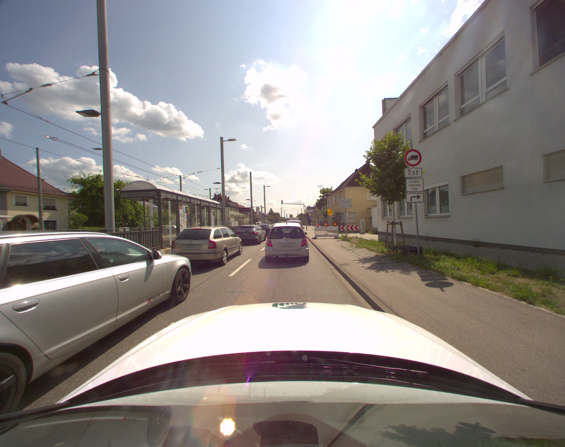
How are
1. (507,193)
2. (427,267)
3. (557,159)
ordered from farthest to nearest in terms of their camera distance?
1. (507,193)
2. (557,159)
3. (427,267)

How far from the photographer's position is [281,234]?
8673mm

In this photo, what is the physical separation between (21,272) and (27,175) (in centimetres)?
4059

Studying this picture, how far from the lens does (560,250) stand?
21.5 ft

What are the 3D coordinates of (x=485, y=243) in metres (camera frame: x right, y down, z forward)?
(8.54, 0.90, 9.06)

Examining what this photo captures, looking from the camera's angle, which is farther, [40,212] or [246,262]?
[40,212]

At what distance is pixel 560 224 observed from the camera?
656 centimetres

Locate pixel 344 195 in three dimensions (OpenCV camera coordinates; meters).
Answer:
(8.00, -3.69, 29.07)

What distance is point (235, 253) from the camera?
1027cm

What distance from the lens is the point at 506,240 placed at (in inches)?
323

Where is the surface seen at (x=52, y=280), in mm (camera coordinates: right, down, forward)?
(-2675, 658, 2416)

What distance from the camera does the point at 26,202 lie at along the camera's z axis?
25.7 meters

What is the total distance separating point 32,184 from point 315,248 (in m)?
37.7

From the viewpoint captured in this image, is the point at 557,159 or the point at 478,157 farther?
the point at 478,157

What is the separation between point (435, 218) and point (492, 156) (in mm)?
4213

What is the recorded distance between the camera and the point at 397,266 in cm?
642

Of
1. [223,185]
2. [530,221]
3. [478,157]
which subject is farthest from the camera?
[223,185]

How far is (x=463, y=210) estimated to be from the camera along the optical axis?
1013 centimetres

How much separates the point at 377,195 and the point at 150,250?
915cm

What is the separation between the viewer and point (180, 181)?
30.8 metres

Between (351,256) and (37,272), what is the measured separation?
327 inches

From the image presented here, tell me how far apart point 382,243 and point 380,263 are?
16.0 ft

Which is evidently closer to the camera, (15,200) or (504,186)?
(504,186)
